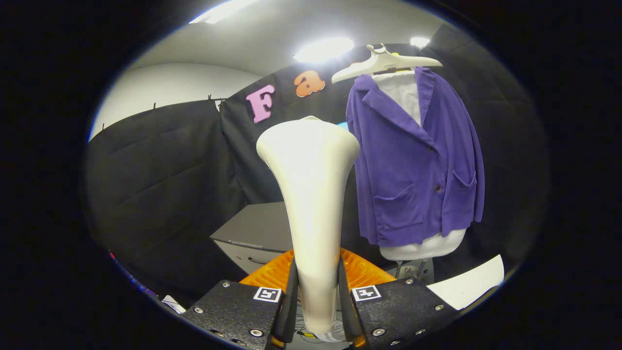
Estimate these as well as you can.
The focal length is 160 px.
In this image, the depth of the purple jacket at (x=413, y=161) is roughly 37.3 centimeters.
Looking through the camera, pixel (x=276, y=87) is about 95.5 centimeters away.
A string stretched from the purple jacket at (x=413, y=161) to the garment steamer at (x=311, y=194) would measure 38.1 centimeters.
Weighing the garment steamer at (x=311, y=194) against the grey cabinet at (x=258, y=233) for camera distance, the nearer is the garment steamer.
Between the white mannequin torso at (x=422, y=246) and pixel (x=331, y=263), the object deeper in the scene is the white mannequin torso at (x=422, y=246).
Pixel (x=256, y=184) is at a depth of 122.4 centimeters.
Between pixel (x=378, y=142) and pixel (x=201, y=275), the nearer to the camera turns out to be pixel (x=378, y=142).
